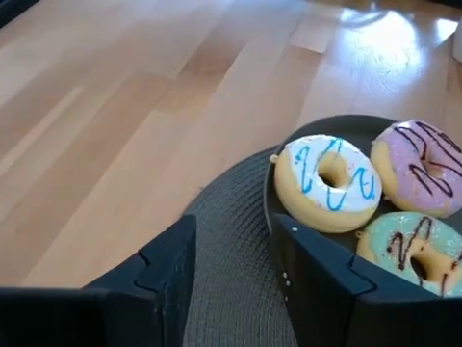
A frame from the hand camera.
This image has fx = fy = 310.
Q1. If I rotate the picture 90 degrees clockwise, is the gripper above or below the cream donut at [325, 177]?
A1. Above

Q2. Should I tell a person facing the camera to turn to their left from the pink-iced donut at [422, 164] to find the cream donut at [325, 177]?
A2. No

